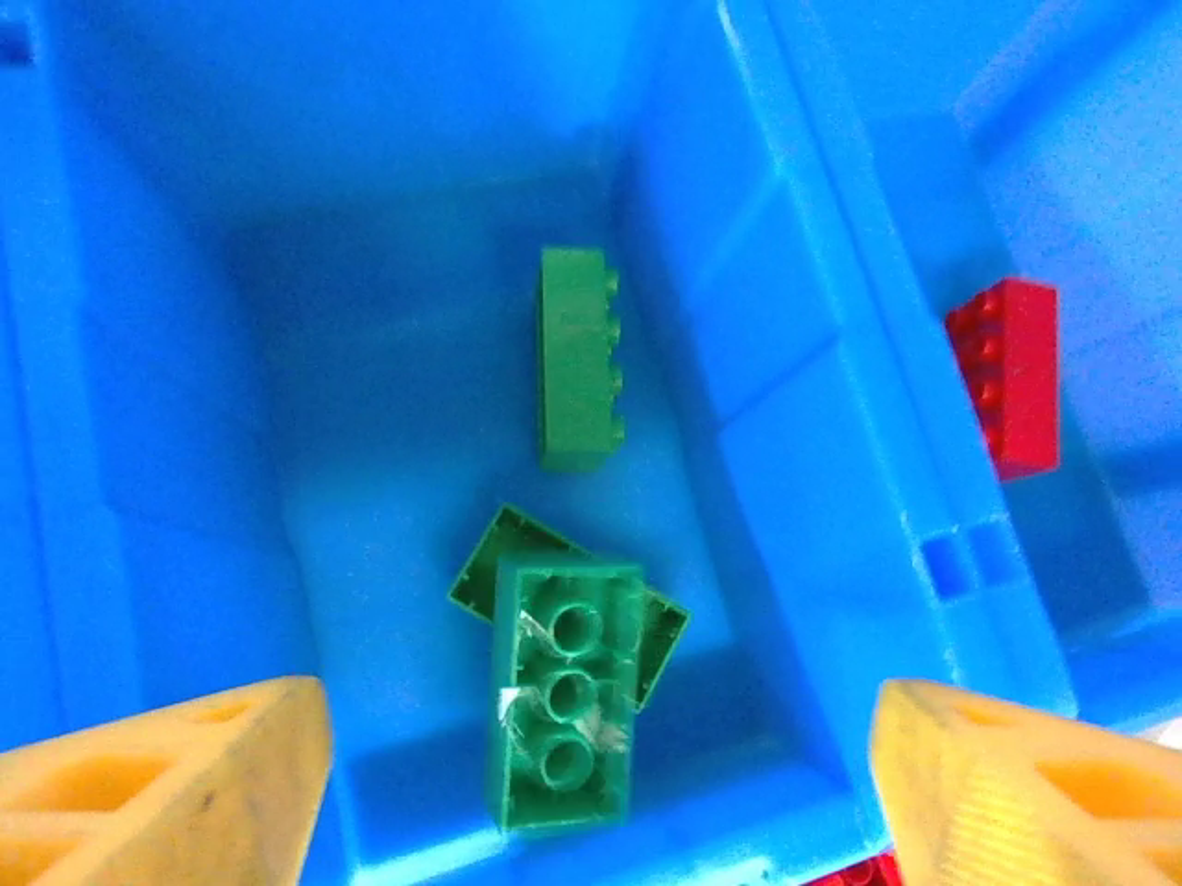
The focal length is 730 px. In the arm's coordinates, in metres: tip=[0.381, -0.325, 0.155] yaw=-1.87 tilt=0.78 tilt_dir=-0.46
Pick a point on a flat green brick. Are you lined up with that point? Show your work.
Flat green brick: at (484, 554)
Where the gripper would land if it went straight down: (541, 652)
Gap right in the image: about -0.016 m
Gap up in the image: about 0.027 m
Image right, in the arm's axes = (cos(yaw), sin(yaw)) = (cos(-1.87), sin(-1.87)) = (-0.295, -0.956)
Image up, in the arm's axes = (-sin(yaw), cos(yaw)) = (0.956, -0.295)
Move = gap right * image right + gap up * image up = -0.016 * (-0.295, -0.956) + 0.027 * (0.956, -0.295) = (0.031, 0.007) m
Goal = tip + move = (0.381, -0.325) + (0.031, 0.007) = (0.412, -0.318) m
Distance to move = sqrt(0.031^2 + 0.007^2) = 0.032 m
Lined up (within 0.02 m)? 0.032 >= 0.02, so no
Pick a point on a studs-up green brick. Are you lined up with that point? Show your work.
Studs-up green brick: at (564, 693)
Where the gripper would land if it went straight down: (541, 652)
Gap right in the image: about 0.006 m
Gap up in the image: about -0.010 m
Image right, in the arm's axes = (cos(yaw), sin(yaw)) = (cos(-1.87), sin(-1.87)) = (-0.295, -0.956)
Image up, in the arm's axes = (-sin(yaw), cos(yaw)) = (0.956, -0.295)
Move = gap right * image right + gap up * image up = 0.006 * (-0.295, -0.956) + (-0.010) * (0.956, -0.295) = (-0.011, -0.003) m
Goal = tip + move = (0.381, -0.325) + (-0.011, -0.003) = (0.370, -0.328) m
Distance to move = sqrt((-0.011)^2 + (-0.003)^2) = 0.011 m
Lined up (within 0.02 m)? 0.011 < 0.02, so yes
